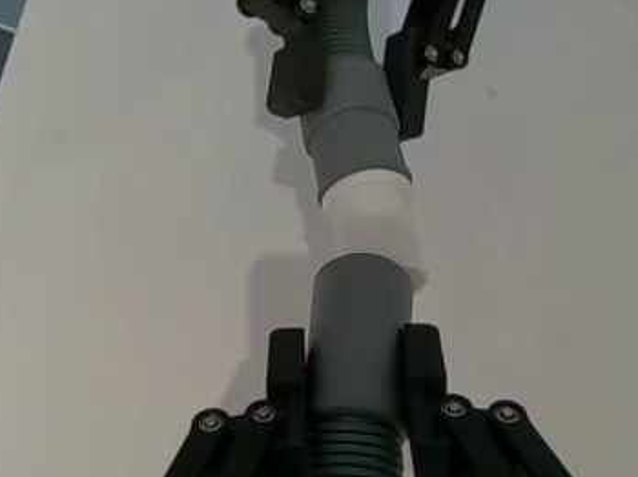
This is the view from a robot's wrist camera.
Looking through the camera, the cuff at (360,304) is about 17 cm away.
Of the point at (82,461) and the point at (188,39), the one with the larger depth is the point at (188,39).
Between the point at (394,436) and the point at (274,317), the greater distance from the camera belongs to the point at (274,317).
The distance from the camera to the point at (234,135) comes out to 34 cm.
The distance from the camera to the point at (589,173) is 41 cm.
